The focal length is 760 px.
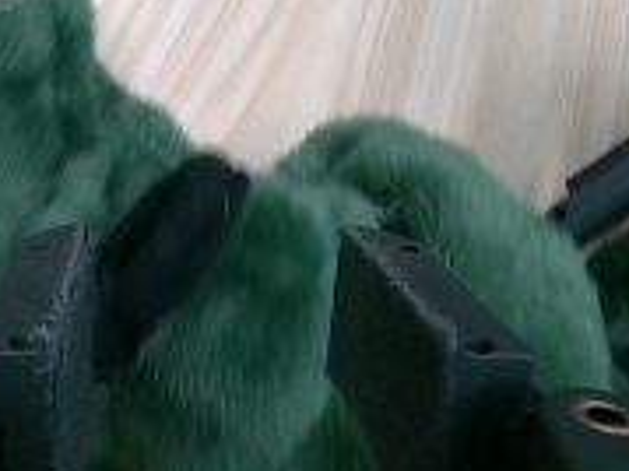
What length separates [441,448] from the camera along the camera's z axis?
79 mm

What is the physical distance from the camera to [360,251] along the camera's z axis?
0.100 meters

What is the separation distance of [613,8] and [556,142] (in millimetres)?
79

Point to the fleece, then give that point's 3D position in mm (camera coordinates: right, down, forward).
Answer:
(247, 398), at (-13, 32, 150)

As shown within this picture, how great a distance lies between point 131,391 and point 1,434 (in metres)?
0.075

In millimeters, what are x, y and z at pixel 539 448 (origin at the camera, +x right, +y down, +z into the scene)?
(19, 19, 74)

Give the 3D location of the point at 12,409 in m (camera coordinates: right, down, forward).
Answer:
(-0.029, 0.017, 0.070)

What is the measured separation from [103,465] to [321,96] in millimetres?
137

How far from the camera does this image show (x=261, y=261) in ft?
0.494

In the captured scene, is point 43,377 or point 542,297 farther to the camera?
point 542,297

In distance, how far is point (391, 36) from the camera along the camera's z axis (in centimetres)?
26.7

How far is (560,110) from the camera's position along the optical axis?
0.911 feet

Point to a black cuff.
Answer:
[170,240]

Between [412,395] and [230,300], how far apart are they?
7.0cm

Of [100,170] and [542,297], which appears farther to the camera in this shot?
[100,170]

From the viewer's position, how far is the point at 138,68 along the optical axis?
0.222 metres

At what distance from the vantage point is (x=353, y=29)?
262 mm

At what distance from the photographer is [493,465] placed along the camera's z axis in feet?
0.262

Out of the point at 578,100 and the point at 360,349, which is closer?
the point at 360,349
